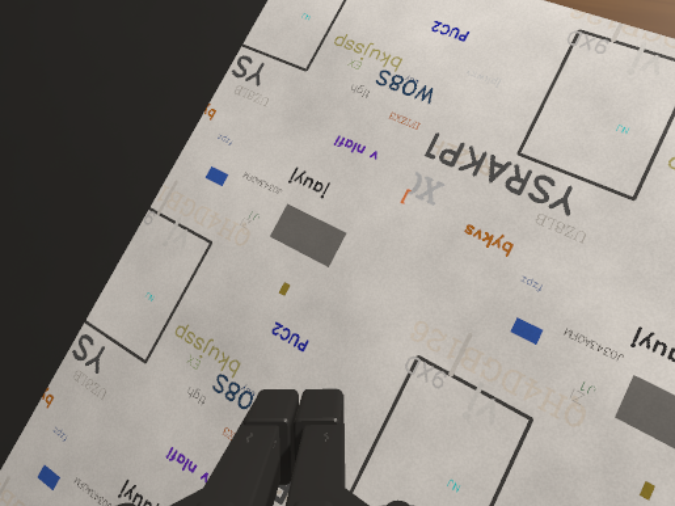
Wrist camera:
sideways move to the sheet of paper at [425, 283]	Right: 3.8 centimetres
fingers to the sheet of paper at [425, 283] forward along the gripper's pointing direction	3.9 centimetres
TCP correction for the spot at pixel [185, 144]	Left: 5.7 centimetres, up: 7.7 centimetres
forward distance from fingertips along the gripper's axis to the spot at pixel [185, 144]	7.8 centimetres
the spot at pixel [602, 95] distance (gripper tips)	14.4 centimetres
hand-cam up/down offset from the gripper axis to the sheet of paper at [425, 283]	Up: 2.8 centimetres
